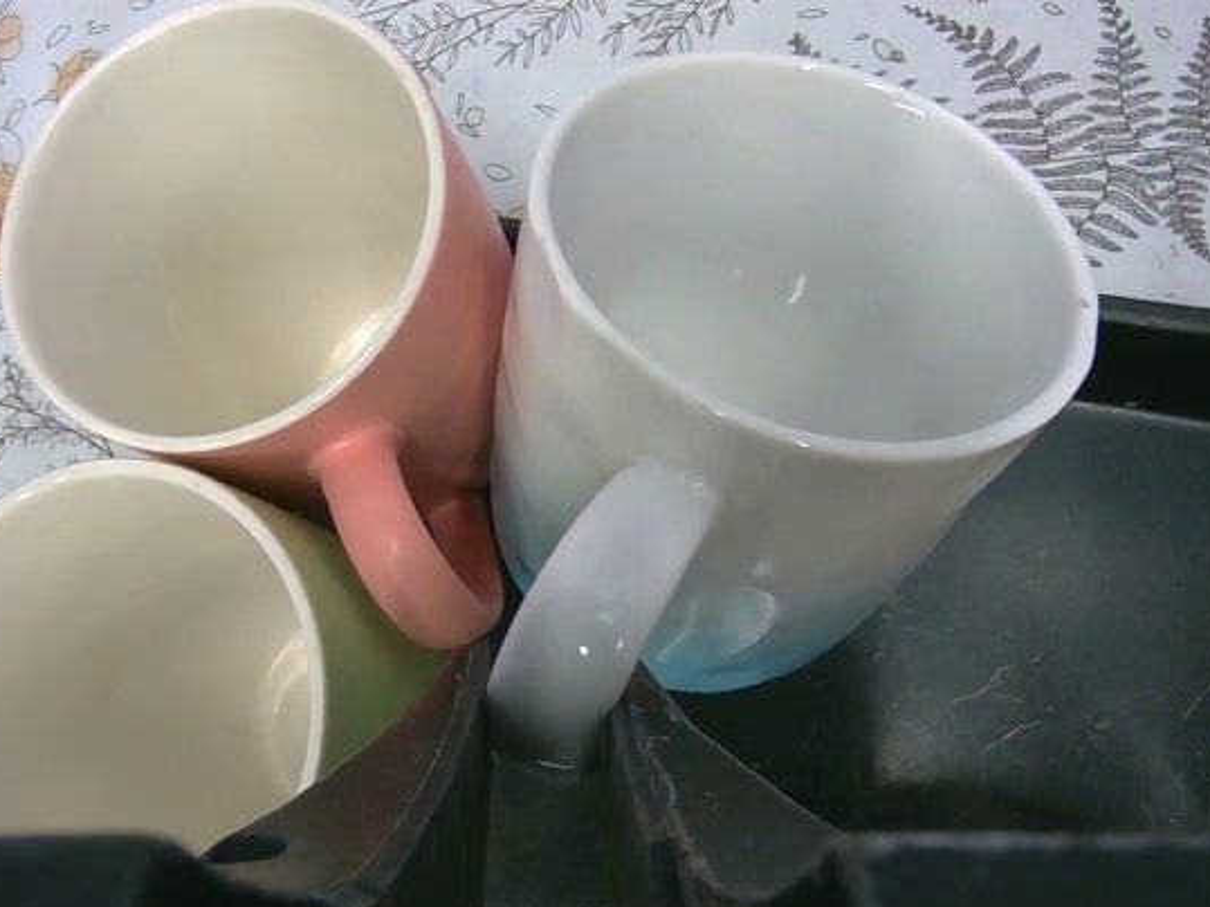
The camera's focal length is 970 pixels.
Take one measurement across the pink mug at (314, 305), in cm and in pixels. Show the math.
True size ≈ 6.6 cm
Edges: (208, 471), (437, 114)
Size in pixels = sqrt((437 - 208)^2 + (471 - 114)^2) = 424 px
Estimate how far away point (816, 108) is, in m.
0.166
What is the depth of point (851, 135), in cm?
16.7
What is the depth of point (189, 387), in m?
0.191
